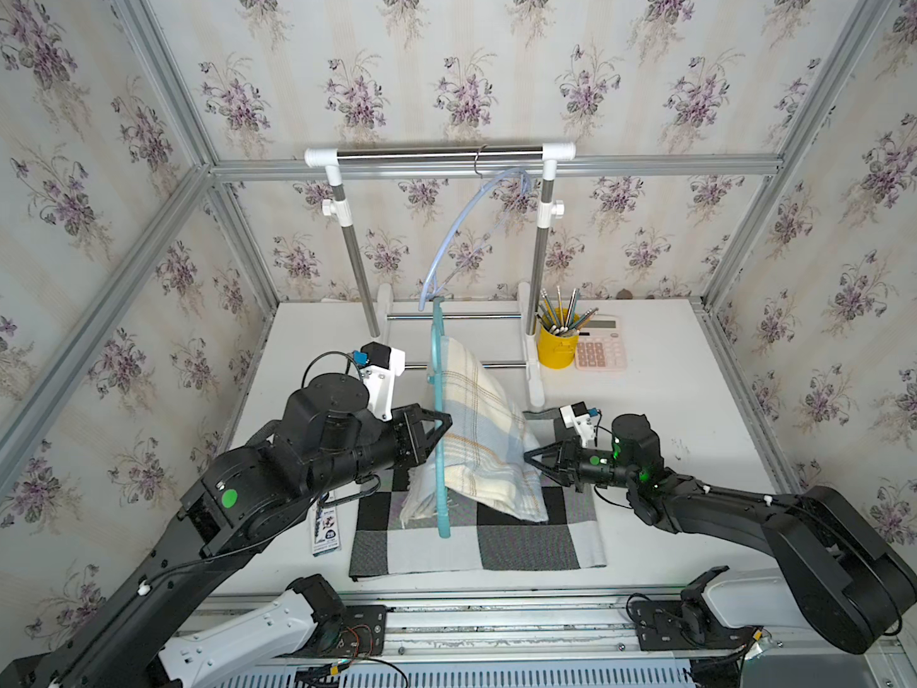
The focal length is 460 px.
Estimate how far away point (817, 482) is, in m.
0.918
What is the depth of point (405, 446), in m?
0.504
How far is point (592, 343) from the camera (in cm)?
111.9
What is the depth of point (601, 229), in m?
1.122
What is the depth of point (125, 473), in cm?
75.7
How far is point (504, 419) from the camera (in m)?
0.775
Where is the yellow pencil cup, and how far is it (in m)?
(554, 351), 1.037 m
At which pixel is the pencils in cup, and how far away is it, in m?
(558, 320), 1.065 m
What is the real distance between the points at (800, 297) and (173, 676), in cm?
119.4
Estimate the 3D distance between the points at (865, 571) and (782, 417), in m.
0.696
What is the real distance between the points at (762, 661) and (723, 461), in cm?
34.6
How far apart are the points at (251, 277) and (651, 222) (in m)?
0.998
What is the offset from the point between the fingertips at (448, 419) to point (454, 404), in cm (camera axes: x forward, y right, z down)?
9.4, 0.4, -0.7
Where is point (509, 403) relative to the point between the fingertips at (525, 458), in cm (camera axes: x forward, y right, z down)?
0.0, -2.7, -9.7
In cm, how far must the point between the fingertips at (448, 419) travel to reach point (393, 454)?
11.1
